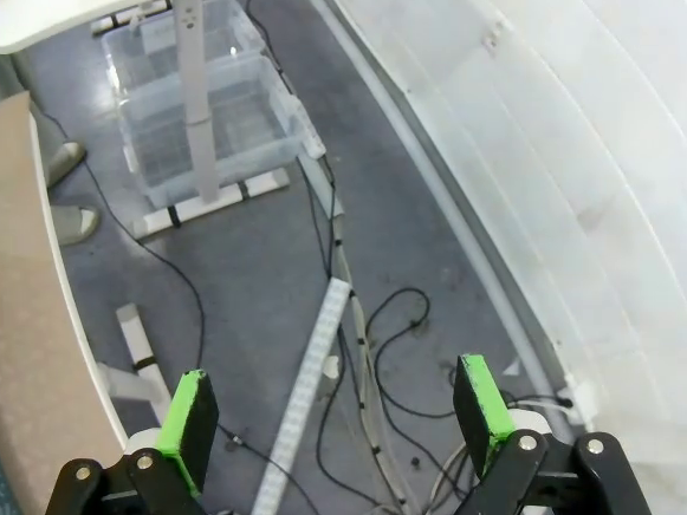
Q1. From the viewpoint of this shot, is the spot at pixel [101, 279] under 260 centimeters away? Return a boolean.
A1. True

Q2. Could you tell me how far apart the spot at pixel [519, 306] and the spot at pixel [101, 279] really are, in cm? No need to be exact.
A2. 130 centimeters

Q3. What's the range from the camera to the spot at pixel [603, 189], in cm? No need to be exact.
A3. 88 centimeters

